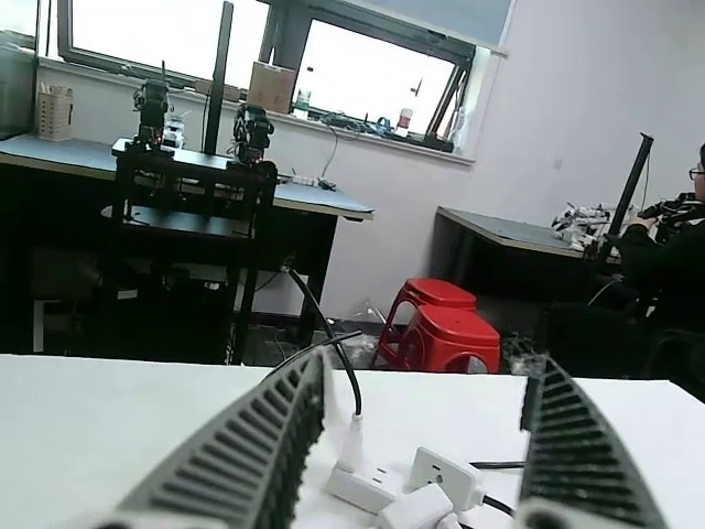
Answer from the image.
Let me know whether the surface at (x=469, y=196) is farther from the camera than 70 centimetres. yes
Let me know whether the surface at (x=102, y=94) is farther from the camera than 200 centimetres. no
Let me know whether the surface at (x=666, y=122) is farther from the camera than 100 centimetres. yes
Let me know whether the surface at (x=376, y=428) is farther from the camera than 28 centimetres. yes
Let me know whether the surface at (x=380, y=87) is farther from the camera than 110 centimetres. yes
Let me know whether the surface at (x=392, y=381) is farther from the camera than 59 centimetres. no
